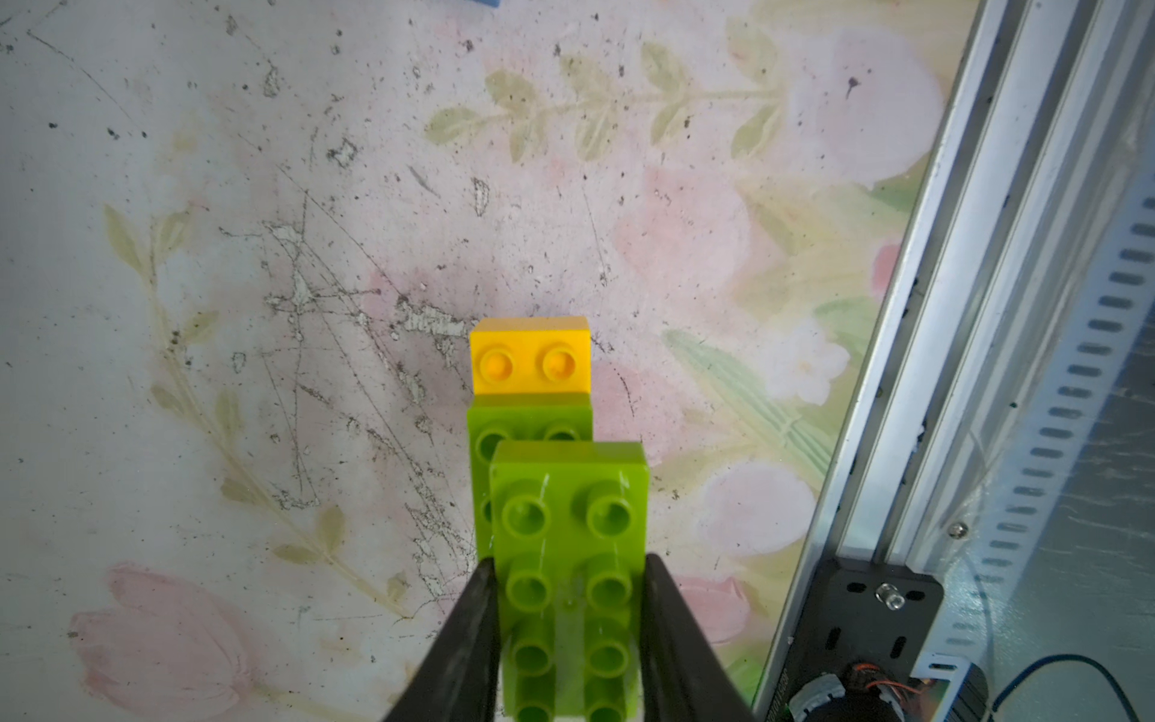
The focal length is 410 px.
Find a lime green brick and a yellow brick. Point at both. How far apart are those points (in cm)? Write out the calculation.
Lime green brick: pixel (567, 492), depth: about 7.9 cm
Yellow brick: pixel (531, 354), depth: about 10.5 cm
Offset across the image: about 2.7 cm
Depth offset = 10.5 - 7.9 = 2.6 cm
Straight-line distance = sqrt(offset across the image^2 + depth offset^2) = sqrt(2.7^2 + 2.6^2) = 3.7 cm
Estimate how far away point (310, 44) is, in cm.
17.2
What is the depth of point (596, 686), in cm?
8.8
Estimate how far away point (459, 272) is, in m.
0.196
